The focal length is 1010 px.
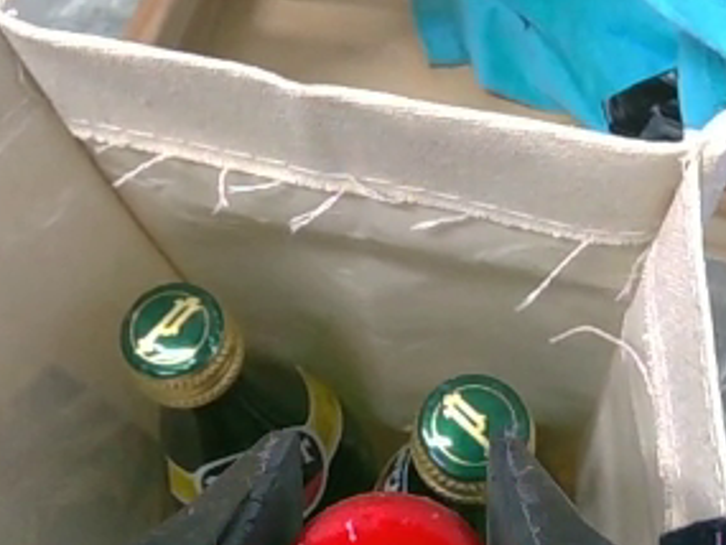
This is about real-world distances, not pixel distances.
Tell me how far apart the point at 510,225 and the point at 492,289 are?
0.98 inches

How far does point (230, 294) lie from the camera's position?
262 millimetres

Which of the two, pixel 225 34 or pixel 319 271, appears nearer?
pixel 319 271

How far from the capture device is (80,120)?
0.216m

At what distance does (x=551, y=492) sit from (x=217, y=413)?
0.506 feet

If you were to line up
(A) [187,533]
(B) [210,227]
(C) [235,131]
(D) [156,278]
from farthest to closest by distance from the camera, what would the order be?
1. (D) [156,278]
2. (B) [210,227]
3. (C) [235,131]
4. (A) [187,533]

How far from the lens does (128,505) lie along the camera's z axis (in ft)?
0.965

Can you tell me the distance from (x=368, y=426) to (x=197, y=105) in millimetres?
137

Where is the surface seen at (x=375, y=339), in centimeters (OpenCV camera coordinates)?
(0.3, 1.8, 26.2)

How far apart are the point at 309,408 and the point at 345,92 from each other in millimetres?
130

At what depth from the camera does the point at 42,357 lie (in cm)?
24.1

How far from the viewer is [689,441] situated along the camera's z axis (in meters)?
0.148

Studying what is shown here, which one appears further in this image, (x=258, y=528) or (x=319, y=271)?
(x=319, y=271)

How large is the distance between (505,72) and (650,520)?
335mm

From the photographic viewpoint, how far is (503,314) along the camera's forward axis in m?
0.218

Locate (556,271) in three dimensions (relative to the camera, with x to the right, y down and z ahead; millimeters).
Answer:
(38, 0, 194)

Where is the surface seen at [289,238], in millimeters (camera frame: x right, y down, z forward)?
(-16, -7, 227)

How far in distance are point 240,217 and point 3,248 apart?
50 mm

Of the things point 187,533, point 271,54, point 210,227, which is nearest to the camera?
point 187,533

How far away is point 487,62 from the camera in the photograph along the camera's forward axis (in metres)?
0.468

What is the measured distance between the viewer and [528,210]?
7.23 inches

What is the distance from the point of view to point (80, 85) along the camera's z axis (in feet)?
0.677

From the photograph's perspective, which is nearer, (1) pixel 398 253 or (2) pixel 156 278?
(1) pixel 398 253
